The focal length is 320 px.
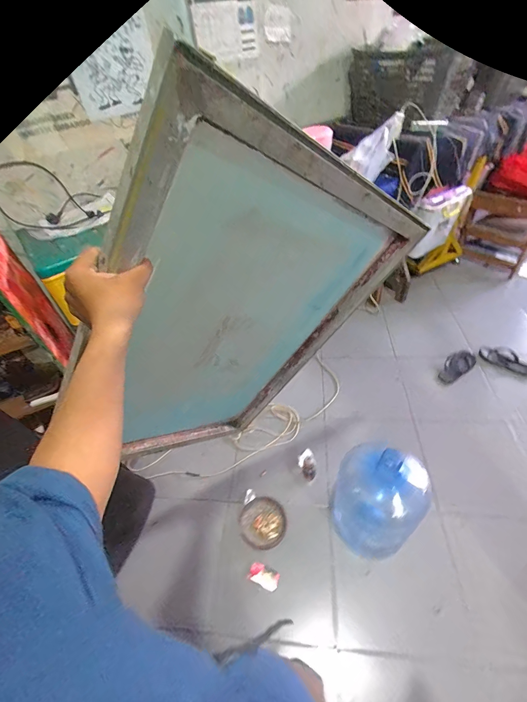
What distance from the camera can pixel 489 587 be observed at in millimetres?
991

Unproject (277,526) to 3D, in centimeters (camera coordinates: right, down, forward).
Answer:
(5.1, 64.9, 116.5)

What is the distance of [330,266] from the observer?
559mm

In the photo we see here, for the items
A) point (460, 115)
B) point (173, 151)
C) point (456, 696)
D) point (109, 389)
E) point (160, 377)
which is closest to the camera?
point (173, 151)

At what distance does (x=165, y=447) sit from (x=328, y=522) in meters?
0.746

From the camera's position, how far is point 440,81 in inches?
60.46

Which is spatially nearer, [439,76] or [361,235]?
[361,235]

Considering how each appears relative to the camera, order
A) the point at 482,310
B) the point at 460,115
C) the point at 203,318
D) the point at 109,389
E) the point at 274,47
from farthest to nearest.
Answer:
the point at 482,310, the point at 460,115, the point at 274,47, the point at 203,318, the point at 109,389

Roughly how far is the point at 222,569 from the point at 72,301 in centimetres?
113.8

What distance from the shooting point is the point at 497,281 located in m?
2.119

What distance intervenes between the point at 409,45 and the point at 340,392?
1.746 metres

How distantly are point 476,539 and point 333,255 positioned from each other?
1.165m

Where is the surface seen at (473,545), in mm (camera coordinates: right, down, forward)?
(719, 667, 1082)

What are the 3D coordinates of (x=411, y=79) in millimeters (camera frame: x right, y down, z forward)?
(752, -1379, 1600)

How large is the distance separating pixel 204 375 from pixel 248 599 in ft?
2.903

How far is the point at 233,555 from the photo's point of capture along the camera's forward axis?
1.133m

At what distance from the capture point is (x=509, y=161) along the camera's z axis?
1.844 meters

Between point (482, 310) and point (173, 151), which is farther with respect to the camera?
point (482, 310)

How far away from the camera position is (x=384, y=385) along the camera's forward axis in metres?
1.650

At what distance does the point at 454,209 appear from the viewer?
70.43 inches

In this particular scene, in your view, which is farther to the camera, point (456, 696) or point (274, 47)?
point (274, 47)

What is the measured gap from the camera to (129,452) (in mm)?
698

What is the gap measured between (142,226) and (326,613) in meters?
1.250
